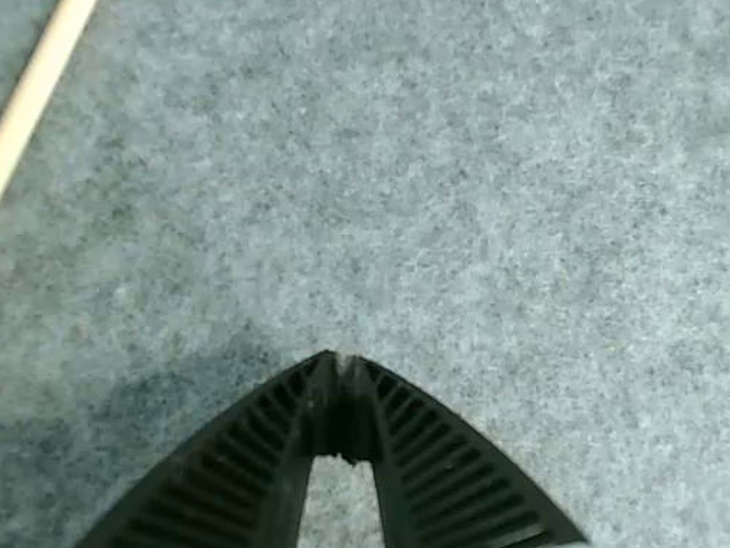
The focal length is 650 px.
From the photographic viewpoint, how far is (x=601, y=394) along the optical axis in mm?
152

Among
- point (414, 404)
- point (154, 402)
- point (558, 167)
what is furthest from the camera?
point (558, 167)

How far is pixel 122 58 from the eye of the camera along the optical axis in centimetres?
13.9

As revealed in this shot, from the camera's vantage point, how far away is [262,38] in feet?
0.480

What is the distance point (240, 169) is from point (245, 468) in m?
0.068

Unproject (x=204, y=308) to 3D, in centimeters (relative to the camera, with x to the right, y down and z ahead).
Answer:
(-3.3, 0.7, 13.6)

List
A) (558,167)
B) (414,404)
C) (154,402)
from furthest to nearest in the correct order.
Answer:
(558,167) → (154,402) → (414,404)

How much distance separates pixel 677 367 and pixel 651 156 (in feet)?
0.176

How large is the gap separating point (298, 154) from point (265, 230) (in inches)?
0.75

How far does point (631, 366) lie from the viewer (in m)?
0.155

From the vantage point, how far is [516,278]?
152 mm

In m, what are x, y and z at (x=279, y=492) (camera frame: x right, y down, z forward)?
(-0.012, 0.030, 0.091)

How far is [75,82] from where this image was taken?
13.7cm

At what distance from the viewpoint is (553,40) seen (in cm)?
16.3

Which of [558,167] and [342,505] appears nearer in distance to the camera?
[342,505]

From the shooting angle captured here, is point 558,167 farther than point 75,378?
Yes

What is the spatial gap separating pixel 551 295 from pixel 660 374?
0.034m

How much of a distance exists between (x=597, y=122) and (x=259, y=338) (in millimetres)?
100

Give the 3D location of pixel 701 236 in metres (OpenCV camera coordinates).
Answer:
(0.087, -0.010, 0.164)

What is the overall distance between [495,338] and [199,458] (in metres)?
0.077

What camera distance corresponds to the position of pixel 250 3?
0.482 feet

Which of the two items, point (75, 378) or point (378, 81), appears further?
point (378, 81)

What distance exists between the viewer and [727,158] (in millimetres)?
169
